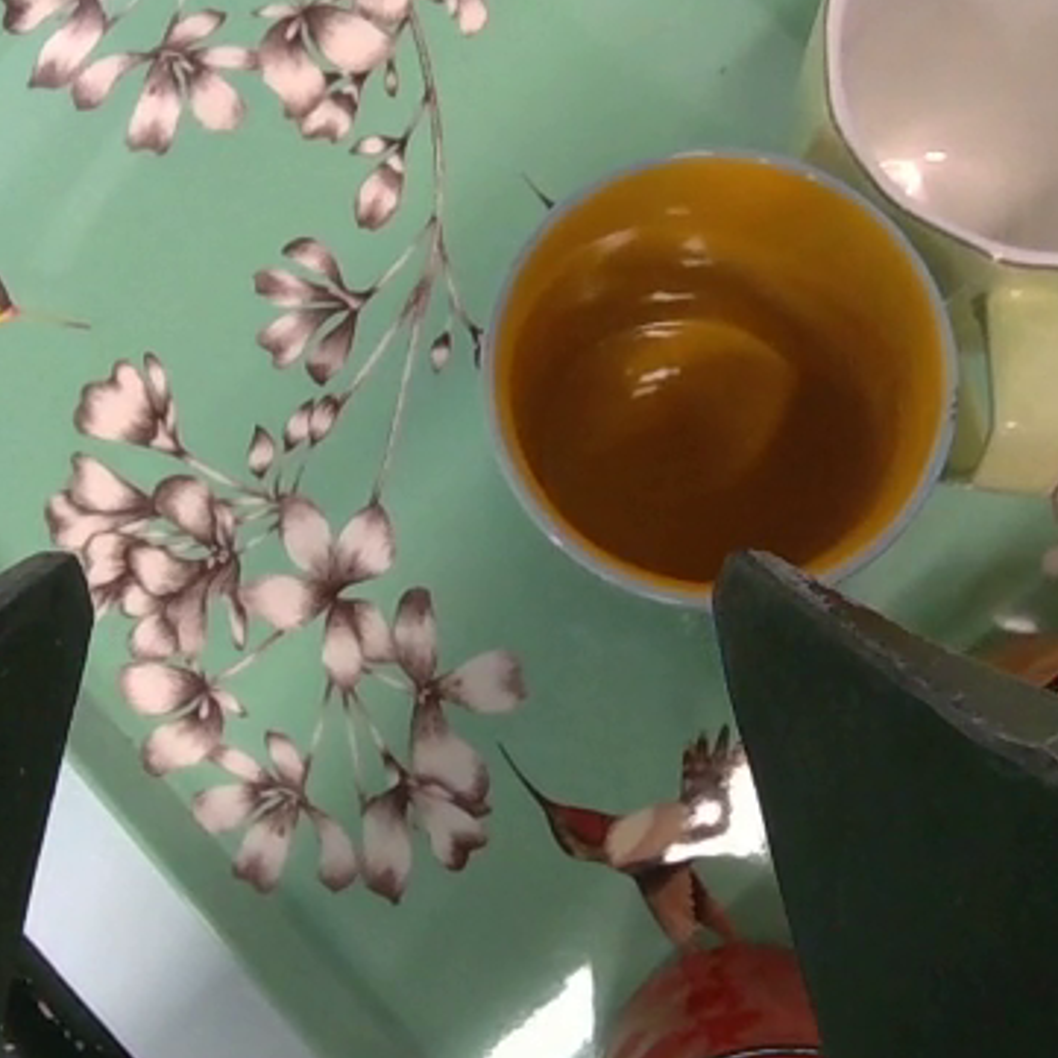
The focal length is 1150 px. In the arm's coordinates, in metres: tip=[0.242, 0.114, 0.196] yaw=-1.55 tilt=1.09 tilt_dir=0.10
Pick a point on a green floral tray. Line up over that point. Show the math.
Green floral tray: at (209, 168)
Spot straight below the gripper: (512, 628)
Error right in the picture ≈ -0.090 m
Error up in the picture ≈ 0.143 m
Picture right, in the arm's axes = (cos(yaw), sin(yaw)) = (cos(-1.55), sin(-1.55)) = (0.021, -1.000)
Picture up, in the arm's axes = (-sin(yaw), cos(yaw)) = (1.000, 0.021)
Move = error right × picture right + error up × picture up = -0.090 × (0.021, -1.000) + 0.143 × (1.000, 0.021) = (0.141, 0.093) m
Goal = tip + move = (0.242, 0.114) + (0.141, 0.093) = (0.383, 0.207) m
Length of the move = √(0.141² + 0.093²) = 0.169 m
Lined up before moving (within 0.02 m)? 0.169 ≥ 0.02, so no
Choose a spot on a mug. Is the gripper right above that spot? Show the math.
Mug: at (725, 364)
Spot straight below the gripper: (512, 628)
Error right in the picture ≈ 0.061 m
Error up in the picture ≈ 0.070 m
Picture right, in the arm's axes = (cos(yaw), sin(yaw)) = (cos(-1.55), sin(-1.55)) = (0.021, -1.000)
Picture up, in the arm's axes = (-sin(yaw), cos(yaw)) = (1.000, 0.021)
Move = error right × picture right + error up × picture up = 0.061 × (0.021, -1.000) + 0.070 × (1.000, 0.021) = (0.071, -0.060) m
Goal = tip + move = (0.242, 0.114) + (0.071, -0.060) = (0.313, 0.054) m
Length of the move = √(0.071² + (-0.060)²) = 0.093 m
Lined up (within 0.02 m)? 0.093 ≥ 0.02, so no
